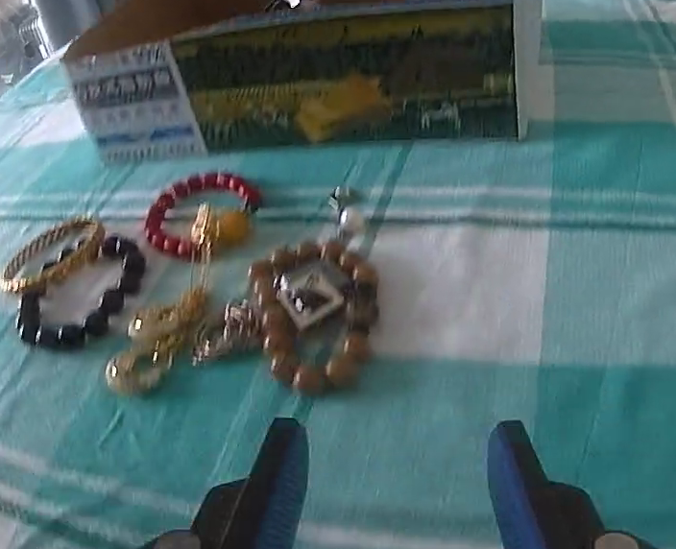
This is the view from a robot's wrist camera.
> Not the pixel distance, the real one: how far is the spot at pixel (31, 169) from the spot at pixel (572, 539) in cm? Round it.
44 cm
> Is the spot at pixel (572, 539) or the spot at pixel (31, 169) the nearer one?
the spot at pixel (572, 539)
> Compute the depth of the spot at pixel (171, 359) in camera coordinates. Use cm. Round it.
23 cm
